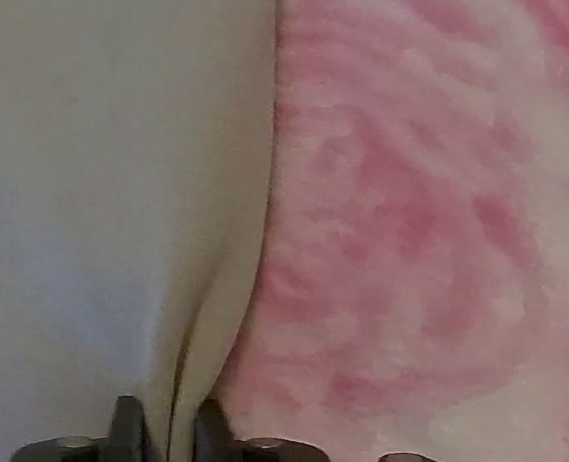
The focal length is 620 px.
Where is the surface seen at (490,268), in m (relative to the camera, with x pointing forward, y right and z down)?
(0.166, 0.057, 0.010)

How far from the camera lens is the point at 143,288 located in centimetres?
15.1

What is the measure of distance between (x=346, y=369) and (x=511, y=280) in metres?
0.05

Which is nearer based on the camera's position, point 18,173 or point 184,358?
point 184,358

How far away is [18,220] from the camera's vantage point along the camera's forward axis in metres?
0.17

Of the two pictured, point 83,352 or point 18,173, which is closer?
point 83,352

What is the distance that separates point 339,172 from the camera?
183 mm

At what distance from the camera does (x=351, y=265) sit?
0.17 meters

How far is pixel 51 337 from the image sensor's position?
0.15 m

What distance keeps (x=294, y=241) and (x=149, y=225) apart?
1.71 inches

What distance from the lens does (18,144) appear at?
0.579 feet

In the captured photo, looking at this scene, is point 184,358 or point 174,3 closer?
point 184,358

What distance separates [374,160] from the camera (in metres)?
0.18

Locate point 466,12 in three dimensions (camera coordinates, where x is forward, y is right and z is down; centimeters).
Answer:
(19.4, 6.3, -7.2)

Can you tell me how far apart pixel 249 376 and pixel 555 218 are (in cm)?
9.6

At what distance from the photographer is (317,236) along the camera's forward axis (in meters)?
0.18

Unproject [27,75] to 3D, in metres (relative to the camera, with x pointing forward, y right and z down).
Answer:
(0.183, -0.081, -0.051)

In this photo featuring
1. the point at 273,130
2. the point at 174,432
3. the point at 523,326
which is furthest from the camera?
the point at 273,130

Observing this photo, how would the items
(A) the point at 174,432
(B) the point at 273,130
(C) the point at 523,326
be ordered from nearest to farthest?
(A) the point at 174,432, (C) the point at 523,326, (B) the point at 273,130

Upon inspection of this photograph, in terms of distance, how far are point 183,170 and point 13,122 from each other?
63 mm

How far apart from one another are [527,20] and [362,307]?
0.359 feet

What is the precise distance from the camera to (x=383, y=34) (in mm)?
197

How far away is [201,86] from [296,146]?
0.117ft
